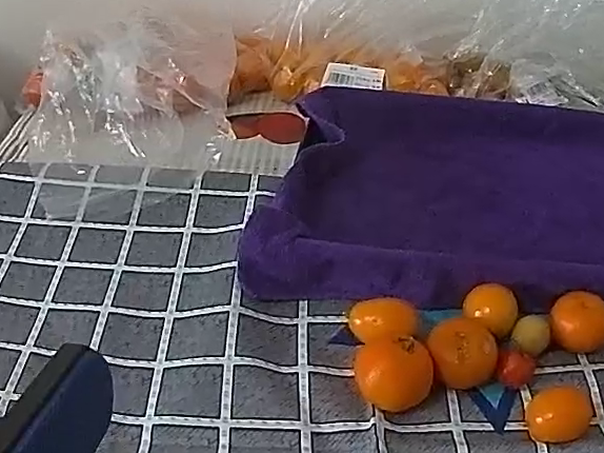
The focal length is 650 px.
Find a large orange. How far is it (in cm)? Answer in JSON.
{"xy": [391, 372], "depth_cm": 32.0}
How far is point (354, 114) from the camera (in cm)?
54.6
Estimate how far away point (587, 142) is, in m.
0.552
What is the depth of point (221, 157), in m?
0.524
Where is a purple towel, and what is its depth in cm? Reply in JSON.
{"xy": [408, 196], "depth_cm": 48.7}
